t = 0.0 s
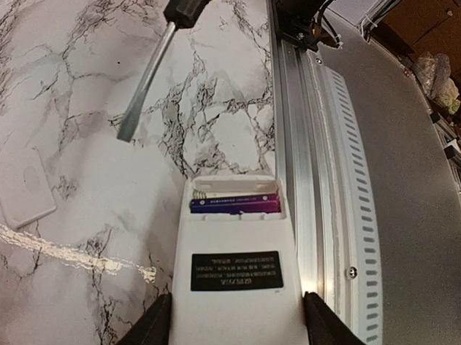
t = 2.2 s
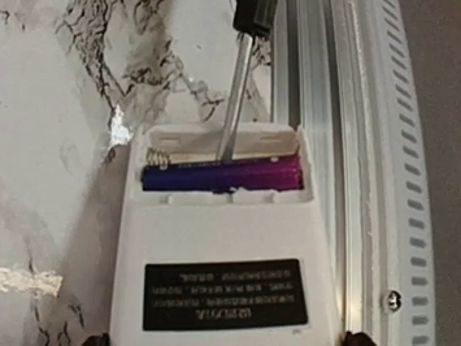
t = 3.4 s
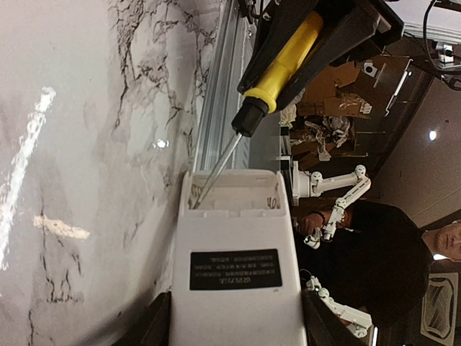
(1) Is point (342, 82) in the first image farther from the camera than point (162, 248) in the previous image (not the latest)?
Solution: yep
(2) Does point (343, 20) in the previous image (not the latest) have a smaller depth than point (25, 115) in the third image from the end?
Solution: nope
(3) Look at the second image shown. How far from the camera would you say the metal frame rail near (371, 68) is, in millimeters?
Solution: 244 millimeters
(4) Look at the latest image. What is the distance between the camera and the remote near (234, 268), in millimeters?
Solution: 94 millimeters
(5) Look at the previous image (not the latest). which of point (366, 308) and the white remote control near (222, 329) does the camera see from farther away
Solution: point (366, 308)
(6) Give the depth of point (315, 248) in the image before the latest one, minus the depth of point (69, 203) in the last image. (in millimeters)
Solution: 46 millimeters
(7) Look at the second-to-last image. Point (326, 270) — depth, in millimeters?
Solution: 103 millimeters
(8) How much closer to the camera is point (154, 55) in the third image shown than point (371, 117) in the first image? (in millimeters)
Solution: 211 millimeters
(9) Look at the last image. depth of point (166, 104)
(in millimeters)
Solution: 114 millimeters
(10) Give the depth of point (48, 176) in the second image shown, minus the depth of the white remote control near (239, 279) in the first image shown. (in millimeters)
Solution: 30 millimeters
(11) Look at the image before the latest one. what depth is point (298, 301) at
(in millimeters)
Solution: 97 millimeters
